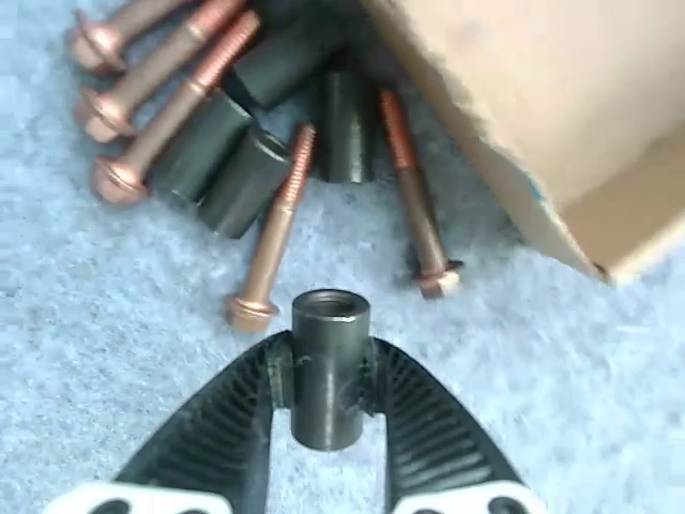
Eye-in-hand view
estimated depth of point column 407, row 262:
0.18 metres
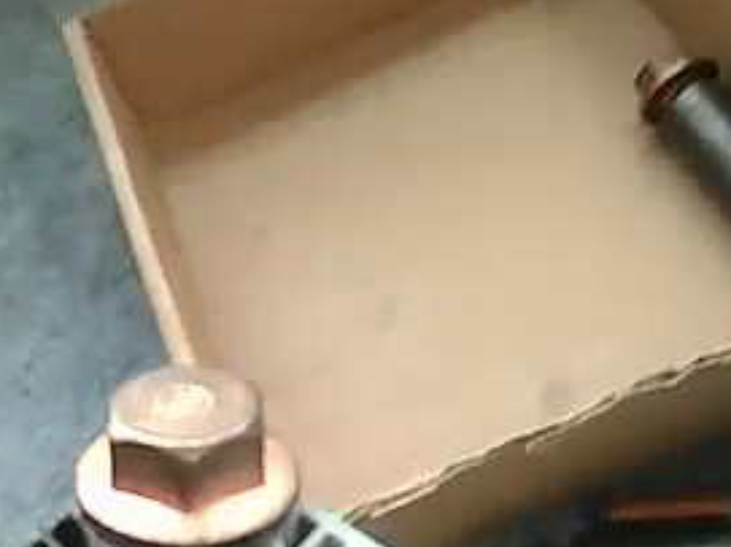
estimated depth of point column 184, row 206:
0.34 metres
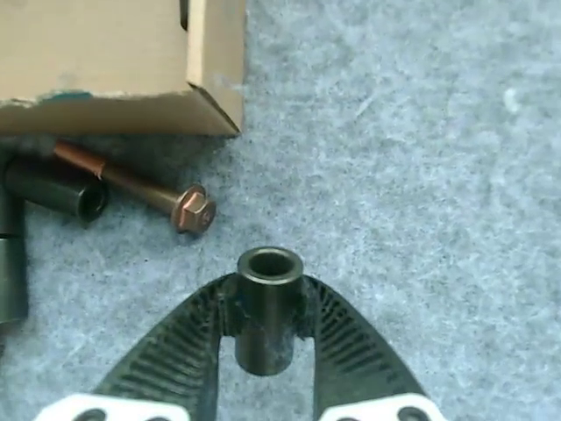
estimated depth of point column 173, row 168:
0.17 metres
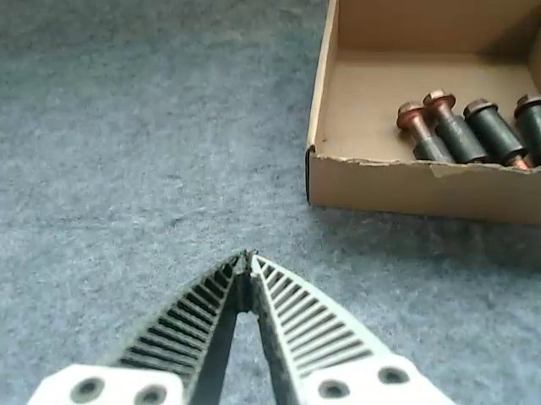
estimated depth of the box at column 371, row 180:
0.19 metres
